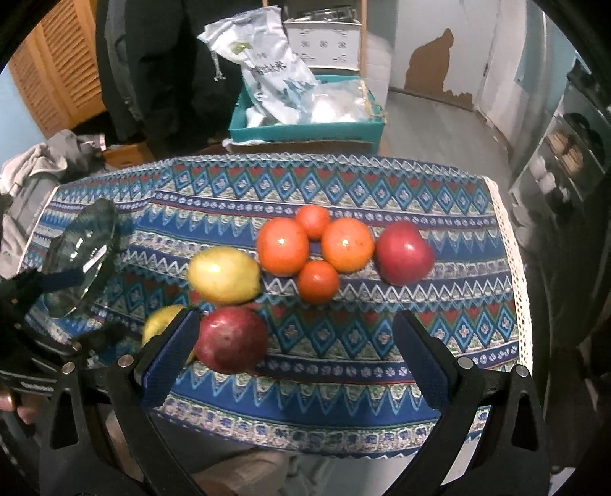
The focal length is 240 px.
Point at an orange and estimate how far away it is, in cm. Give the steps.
Location: (346, 243)
Edge pixels: (330, 263), (365, 225)
Span in pixels = sqrt((365 - 330)^2 + (263 - 225)^2) = 52 px
True span ≈ 5.8 cm
Distance = focal length * true span / span in pixels = 240 * 5.8 / 52 = 26.8 cm
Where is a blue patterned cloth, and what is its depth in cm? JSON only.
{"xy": [334, 386], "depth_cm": 21.1}
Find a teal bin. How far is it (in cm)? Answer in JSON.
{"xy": [370, 131], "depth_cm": 46.2}
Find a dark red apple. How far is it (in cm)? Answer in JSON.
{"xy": [404, 257], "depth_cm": 22.7}
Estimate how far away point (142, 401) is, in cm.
5.2
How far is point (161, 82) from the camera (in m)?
0.431
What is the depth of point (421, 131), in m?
1.002
